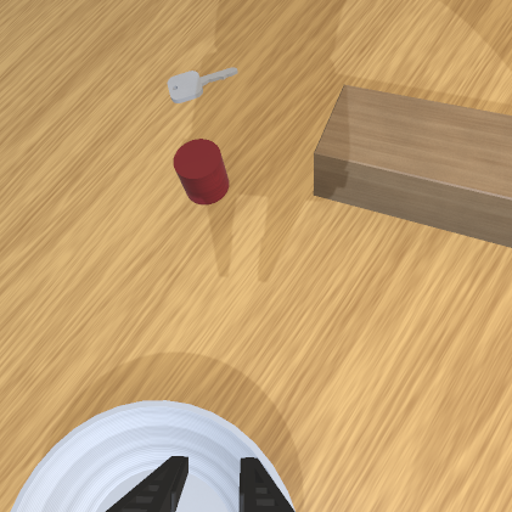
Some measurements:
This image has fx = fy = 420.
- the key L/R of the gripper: left
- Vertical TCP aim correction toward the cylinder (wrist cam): up
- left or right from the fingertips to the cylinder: left
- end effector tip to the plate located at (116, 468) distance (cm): 10.1
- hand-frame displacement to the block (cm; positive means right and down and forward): (12.4, -11.5, 7.3)
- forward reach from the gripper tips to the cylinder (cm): 11.3
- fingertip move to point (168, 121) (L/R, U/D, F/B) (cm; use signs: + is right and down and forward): (-4.7, -18.0, 17.0)
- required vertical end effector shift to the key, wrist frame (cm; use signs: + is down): -20.9
